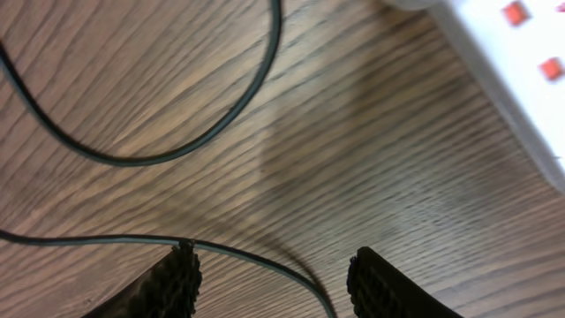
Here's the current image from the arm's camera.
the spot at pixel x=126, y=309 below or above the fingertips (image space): below
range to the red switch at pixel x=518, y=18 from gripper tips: 10.9 cm
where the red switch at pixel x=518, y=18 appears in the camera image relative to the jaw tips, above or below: above
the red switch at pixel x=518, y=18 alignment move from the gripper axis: right: 7.5 cm, up: 7.4 cm
